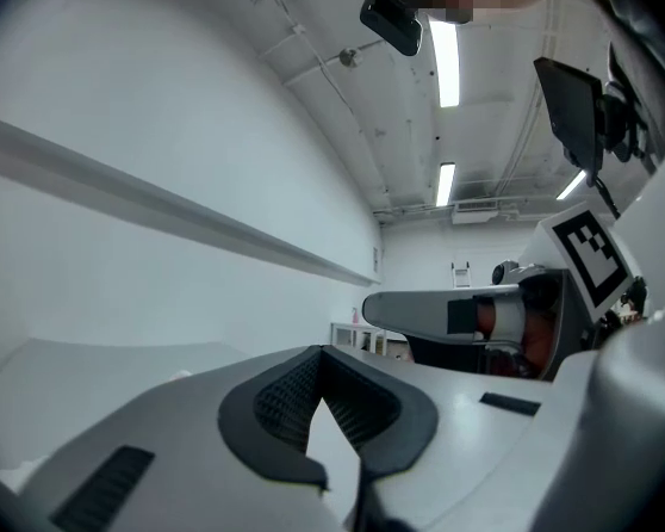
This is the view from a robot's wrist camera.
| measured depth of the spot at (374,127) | 7.0 ft |
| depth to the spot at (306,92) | 4.8 ft |
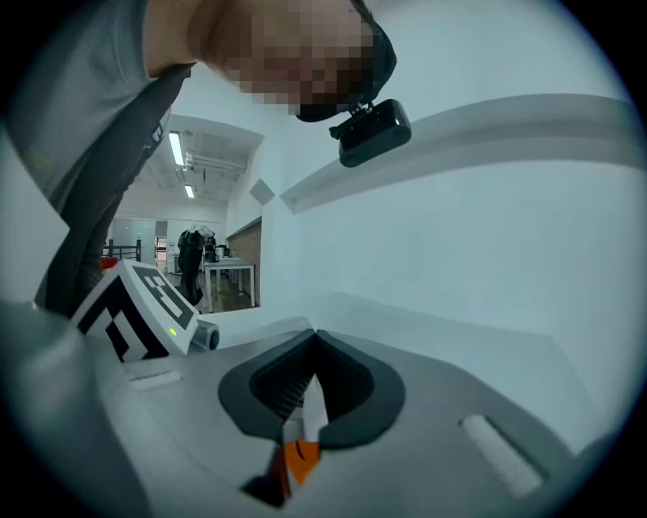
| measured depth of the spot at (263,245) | 5.1 ft |
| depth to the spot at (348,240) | 3.0 ft |
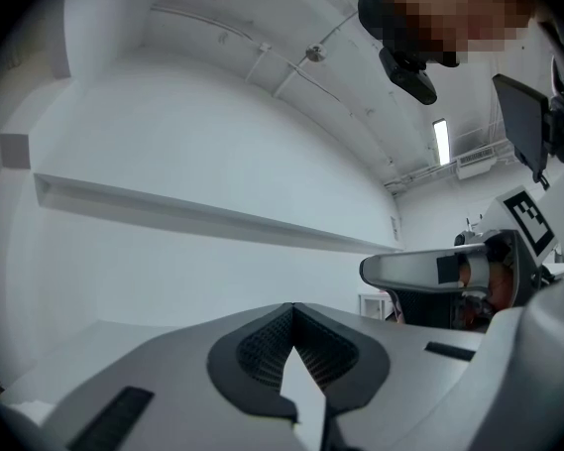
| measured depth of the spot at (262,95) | 4.7 ft |
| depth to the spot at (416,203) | 10.2 ft |
